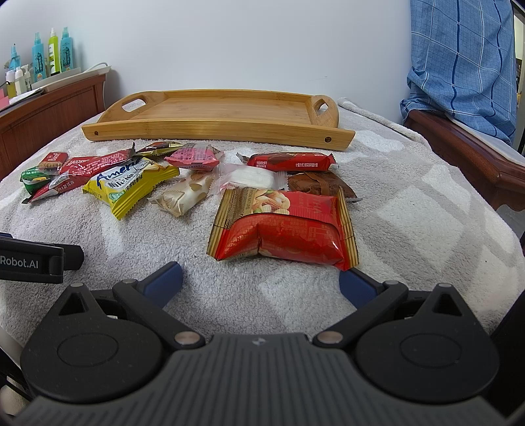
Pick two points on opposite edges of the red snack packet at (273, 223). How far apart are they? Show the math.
Real span ≈ 8.8 cm
Edge pixels: (215, 219), (352, 230)
Span in pixels = sqrt((352 - 215)^2 + (230 - 219)^2) = 137 px
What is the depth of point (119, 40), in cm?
56.4
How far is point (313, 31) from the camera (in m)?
0.541
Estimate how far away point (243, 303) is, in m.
0.135
